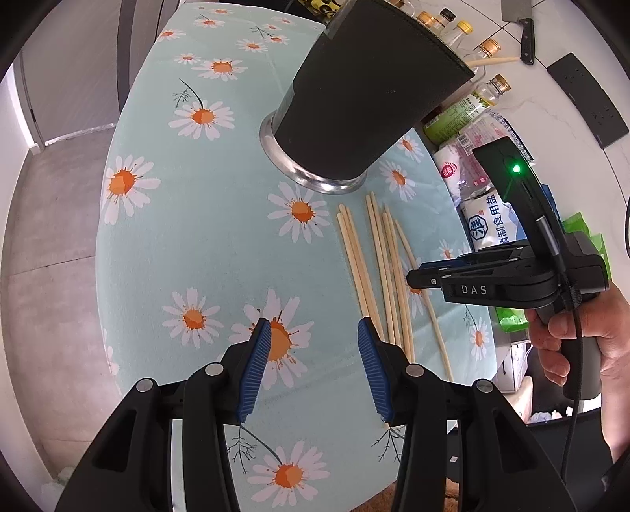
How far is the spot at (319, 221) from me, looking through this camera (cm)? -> 20.1 cm
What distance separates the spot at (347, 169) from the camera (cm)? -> 19.9 cm
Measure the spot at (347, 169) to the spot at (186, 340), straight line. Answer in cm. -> 18.1 cm
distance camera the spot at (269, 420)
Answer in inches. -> 5.3 in
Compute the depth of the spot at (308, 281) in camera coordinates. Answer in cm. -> 18.0 cm
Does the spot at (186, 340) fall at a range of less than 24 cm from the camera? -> yes
